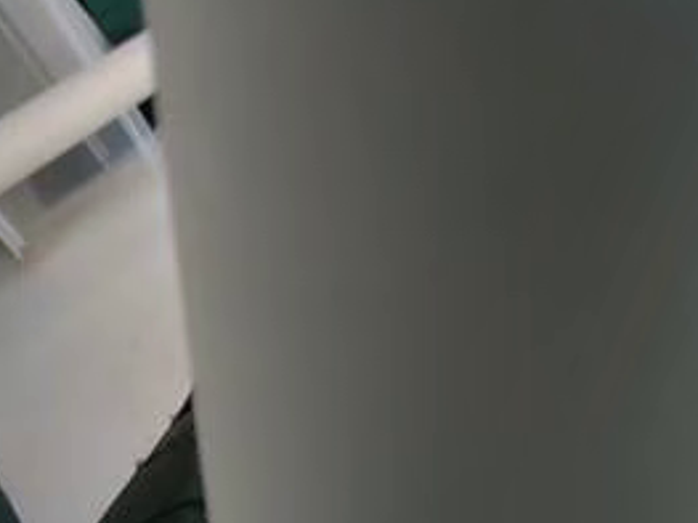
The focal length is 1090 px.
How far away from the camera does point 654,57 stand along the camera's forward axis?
41 mm

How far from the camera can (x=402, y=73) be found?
44 mm

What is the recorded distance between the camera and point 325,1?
45mm

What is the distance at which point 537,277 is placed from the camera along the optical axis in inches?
1.80

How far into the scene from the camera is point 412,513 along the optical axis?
52 millimetres

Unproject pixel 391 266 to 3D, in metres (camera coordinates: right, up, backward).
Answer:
(0.002, 0.000, -0.047)

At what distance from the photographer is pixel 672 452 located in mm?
48

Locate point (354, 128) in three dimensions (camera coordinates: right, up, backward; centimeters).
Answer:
(0.0, 0.6, -4.6)

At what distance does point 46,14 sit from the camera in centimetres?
82.4

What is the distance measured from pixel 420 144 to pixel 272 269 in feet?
0.034

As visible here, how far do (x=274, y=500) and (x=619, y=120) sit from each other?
2.7 centimetres

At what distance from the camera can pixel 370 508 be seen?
5.2cm

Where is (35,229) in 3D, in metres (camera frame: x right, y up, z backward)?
(-0.265, 0.028, -0.941)

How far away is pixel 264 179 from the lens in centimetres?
5.0
